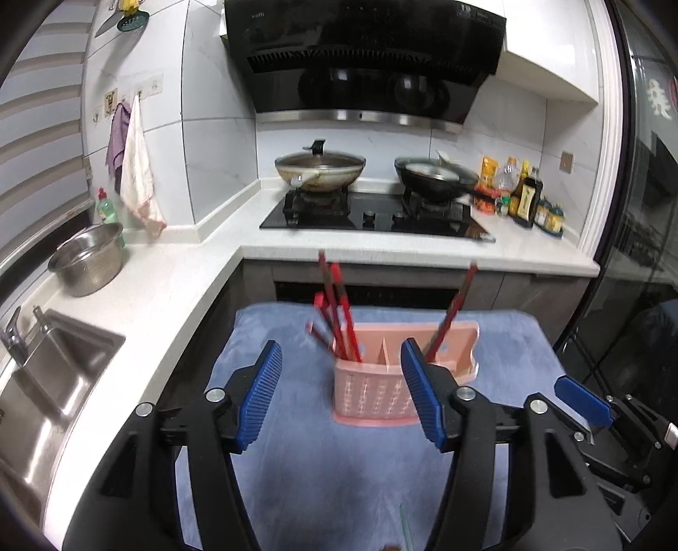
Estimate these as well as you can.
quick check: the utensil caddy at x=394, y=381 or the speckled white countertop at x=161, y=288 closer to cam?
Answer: the utensil caddy
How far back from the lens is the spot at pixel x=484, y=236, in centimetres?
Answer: 76.3 cm
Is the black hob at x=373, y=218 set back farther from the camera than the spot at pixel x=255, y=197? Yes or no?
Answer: no
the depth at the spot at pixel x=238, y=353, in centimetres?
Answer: 43.4 cm
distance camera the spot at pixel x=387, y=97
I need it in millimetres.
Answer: 843 mm
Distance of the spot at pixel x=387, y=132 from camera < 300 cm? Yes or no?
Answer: yes
